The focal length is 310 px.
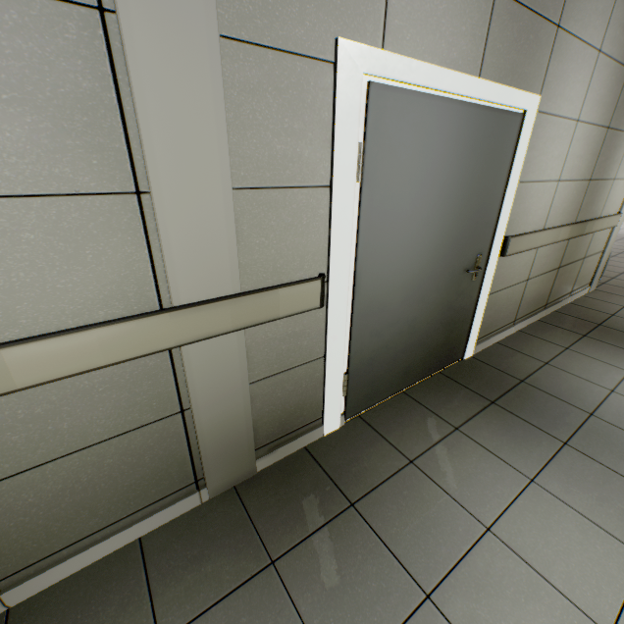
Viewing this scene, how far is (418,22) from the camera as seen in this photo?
149 cm

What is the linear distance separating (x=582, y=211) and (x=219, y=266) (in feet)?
13.9

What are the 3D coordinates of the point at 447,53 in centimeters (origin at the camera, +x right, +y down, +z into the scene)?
(72, -137, 166)

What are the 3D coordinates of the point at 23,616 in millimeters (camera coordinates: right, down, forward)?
(-1198, 1263, 1306)

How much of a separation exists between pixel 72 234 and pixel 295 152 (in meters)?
0.91

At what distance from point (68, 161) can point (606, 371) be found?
4.17 m

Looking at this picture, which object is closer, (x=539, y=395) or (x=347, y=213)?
(x=347, y=213)

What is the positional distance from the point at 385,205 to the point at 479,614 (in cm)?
195

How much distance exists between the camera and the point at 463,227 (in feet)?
7.49

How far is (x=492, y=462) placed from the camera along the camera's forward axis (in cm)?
202

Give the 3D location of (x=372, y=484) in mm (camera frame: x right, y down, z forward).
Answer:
(359, 1024, 1871)

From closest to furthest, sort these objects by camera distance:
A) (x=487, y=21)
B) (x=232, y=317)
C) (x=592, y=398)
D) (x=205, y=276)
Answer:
(x=205, y=276) → (x=232, y=317) → (x=487, y=21) → (x=592, y=398)

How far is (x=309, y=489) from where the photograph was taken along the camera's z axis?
184 cm

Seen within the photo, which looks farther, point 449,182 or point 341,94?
point 449,182

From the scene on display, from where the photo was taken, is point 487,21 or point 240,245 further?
point 487,21

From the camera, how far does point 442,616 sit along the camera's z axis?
132 centimetres

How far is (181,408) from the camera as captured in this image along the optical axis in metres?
1.49

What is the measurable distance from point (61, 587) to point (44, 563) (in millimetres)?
139

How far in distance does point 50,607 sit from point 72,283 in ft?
4.61

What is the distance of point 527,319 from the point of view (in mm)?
3733

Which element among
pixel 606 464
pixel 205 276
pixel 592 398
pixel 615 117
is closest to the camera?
pixel 205 276

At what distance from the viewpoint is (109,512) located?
4.81 feet

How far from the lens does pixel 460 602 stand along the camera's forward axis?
1365mm
